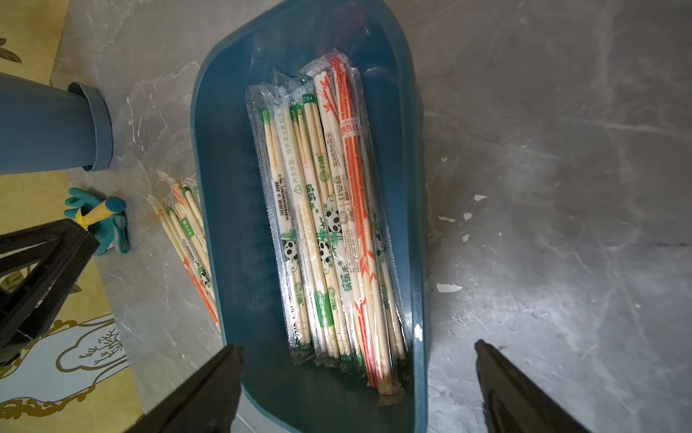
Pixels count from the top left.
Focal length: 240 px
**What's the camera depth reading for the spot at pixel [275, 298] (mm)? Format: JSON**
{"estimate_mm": 226}

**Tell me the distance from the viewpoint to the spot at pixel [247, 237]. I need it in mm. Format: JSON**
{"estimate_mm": 209}

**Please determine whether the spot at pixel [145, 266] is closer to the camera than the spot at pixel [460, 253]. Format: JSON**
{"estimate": false}

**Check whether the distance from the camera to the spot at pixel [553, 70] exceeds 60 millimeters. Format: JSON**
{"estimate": true}

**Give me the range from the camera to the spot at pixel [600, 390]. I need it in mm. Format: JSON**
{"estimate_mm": 135}

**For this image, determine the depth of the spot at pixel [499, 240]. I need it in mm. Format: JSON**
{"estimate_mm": 149}

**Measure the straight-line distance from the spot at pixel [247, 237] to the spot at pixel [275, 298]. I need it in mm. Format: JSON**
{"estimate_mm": 60}

